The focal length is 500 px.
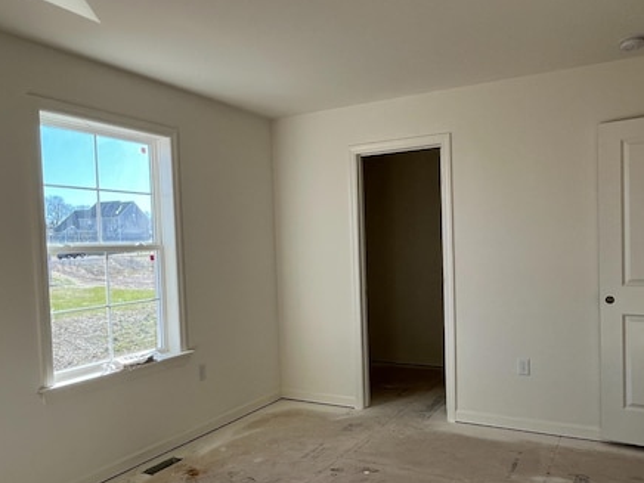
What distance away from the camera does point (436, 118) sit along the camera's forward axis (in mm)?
3657

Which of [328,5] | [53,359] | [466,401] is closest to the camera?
[328,5]

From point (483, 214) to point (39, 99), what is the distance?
2.77 metres

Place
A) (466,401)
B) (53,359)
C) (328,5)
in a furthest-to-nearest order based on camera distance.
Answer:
(466,401)
(53,359)
(328,5)

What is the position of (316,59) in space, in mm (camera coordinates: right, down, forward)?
(-21, -1065, 3029)

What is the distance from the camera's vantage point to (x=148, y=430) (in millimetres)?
3225

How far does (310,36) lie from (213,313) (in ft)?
6.81

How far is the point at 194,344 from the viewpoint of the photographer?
358 centimetres

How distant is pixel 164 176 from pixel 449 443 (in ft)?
8.63

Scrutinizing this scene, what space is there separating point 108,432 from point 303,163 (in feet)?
8.12

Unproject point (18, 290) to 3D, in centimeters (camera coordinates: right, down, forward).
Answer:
(-153, 26, 263)

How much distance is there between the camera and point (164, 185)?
11.5 feet

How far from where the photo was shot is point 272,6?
2.37 meters

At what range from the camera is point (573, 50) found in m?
2.88

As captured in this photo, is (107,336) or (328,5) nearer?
(328,5)

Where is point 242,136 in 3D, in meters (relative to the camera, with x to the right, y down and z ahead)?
(-0.62, -0.83, 4.13)

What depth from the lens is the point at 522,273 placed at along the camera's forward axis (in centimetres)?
333

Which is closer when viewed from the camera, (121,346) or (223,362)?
(121,346)

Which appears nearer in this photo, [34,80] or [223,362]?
[34,80]

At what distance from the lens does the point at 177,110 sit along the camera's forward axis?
3572 millimetres

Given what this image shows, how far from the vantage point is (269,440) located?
339 cm

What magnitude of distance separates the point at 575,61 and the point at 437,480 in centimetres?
265

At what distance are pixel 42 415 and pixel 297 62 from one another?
95.3 inches
